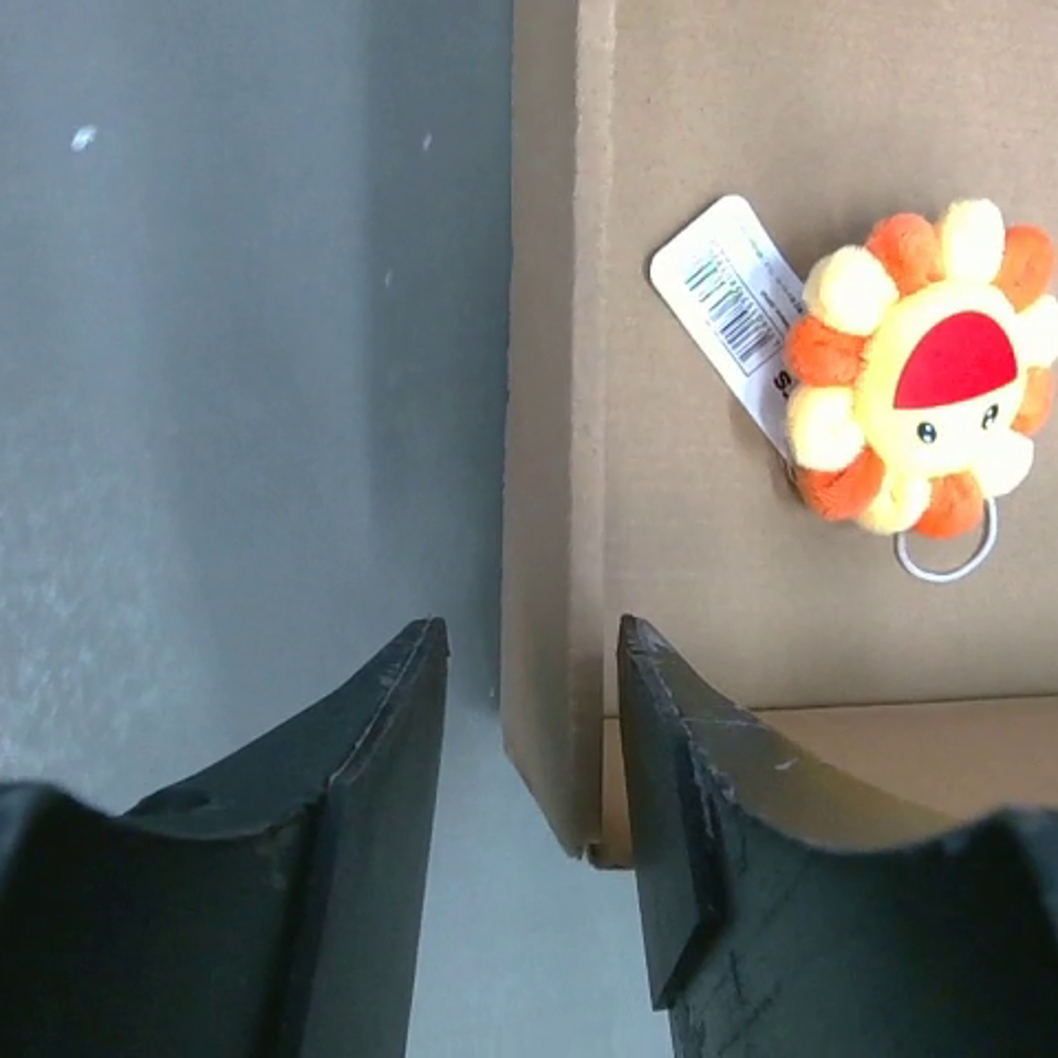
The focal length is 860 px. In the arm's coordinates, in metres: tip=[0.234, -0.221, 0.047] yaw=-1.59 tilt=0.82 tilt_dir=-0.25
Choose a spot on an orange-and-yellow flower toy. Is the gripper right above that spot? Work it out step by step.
Orange-and-yellow flower toy: at (924, 340)
Going straight down, the gripper lands at: (528, 641)
Error right in the image ≈ 0.080 m
Error up in the image ≈ 0.055 m
Image right, in the arm's axes = (cos(yaw), sin(yaw)) = (cos(-1.59), sin(-1.59)) = (-0.019, -1.000)
Image up, in the arm's axes = (-sin(yaw), cos(yaw)) = (1.000, -0.019)
Move = error right × image right + error up × image up = 0.080 × (-0.019, -1.000) + 0.055 × (1.000, -0.019) = (0.053, -0.081) m
Target = tip + move = (0.234, -0.221) + (0.053, -0.081) = (0.287, -0.302) m
Distance to move = √(0.053² + (-0.081)²) = 0.097 m
Lined up (within 0.02 m)? 0.097 ≥ 0.02, so no
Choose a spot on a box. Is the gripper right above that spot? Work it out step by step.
Box: at (836, 111)
Going straight down, the gripper lands at: (528, 641)
Error right in the image ≈ 0.074 m
Error up in the image ≈ 0.106 m
Image right, in the arm's axes = (cos(yaw), sin(yaw)) = (cos(-1.59), sin(-1.59)) = (-0.019, -1.000)
Image up, in the arm's axes = (-sin(yaw), cos(yaw)) = (1.000, -0.019)
Move = error right × image right + error up × image up = 0.074 × (-0.019, -1.000) + 0.106 × (1.000, -0.019) = (0.105, -0.076) m
Target = tip + move = (0.234, -0.221) + (0.105, -0.076) = (0.339, -0.297) m
Distance to move = √(0.105² + (-0.076)²) = 0.130 m
Lined up (within 0.02 m)? 0.130 ≥ 0.02, so no
